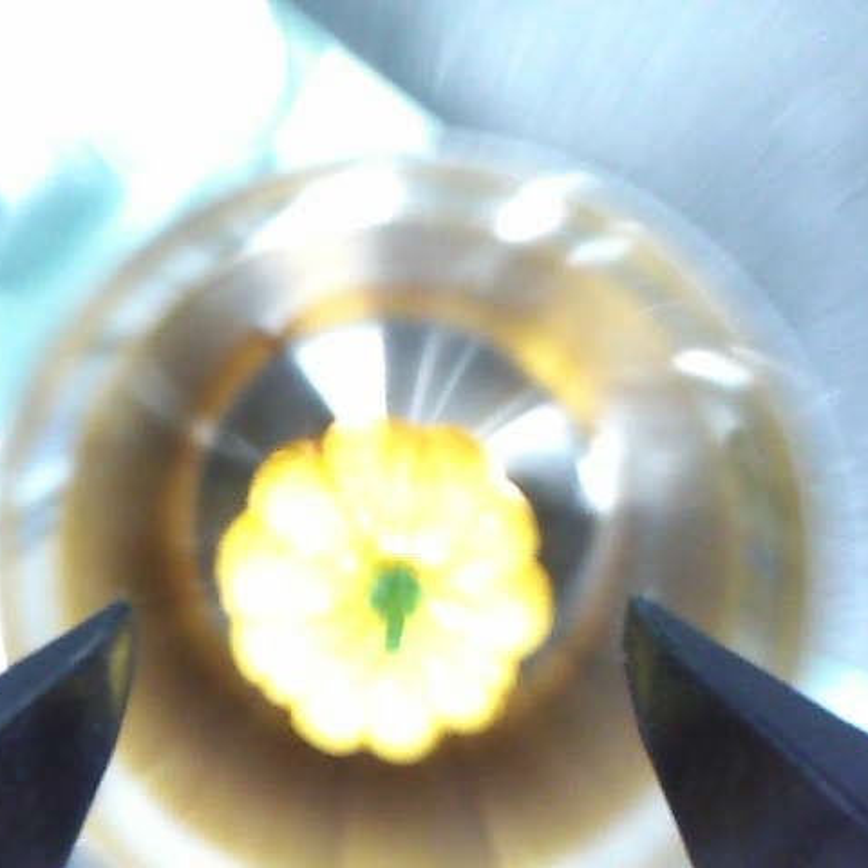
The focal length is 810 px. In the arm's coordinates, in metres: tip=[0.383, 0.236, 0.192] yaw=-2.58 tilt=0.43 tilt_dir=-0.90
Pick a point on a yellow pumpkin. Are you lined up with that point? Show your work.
Yellow pumpkin: at (382, 613)
Spot straight below the gripper: (392, 579)
Error right in the picture ≈ -0.003 m
Error up in the picture ≈ -0.008 m
Picture right, in the arm's axes = (cos(yaw), sin(yaw)) = (cos(-2.58), sin(-2.58)) = (-0.846, -0.533)
Picture up, in the arm's axes = (-sin(yaw), cos(yaw)) = (0.533, -0.846)
Move = error right × picture right + error up × picture up = -0.003 × (-0.846, -0.533) + (-0.008) × (0.533, -0.846) = (-0.002, 0.008) m
Goal = tip + move = (0.383, 0.236) + (-0.002, 0.008) = (0.381, 0.244) m
Distance to move = √((-0.002)² + 0.008²) = 0.008 m
Lined up (within 0.02 m)? 0.008 < 0.02, so yes
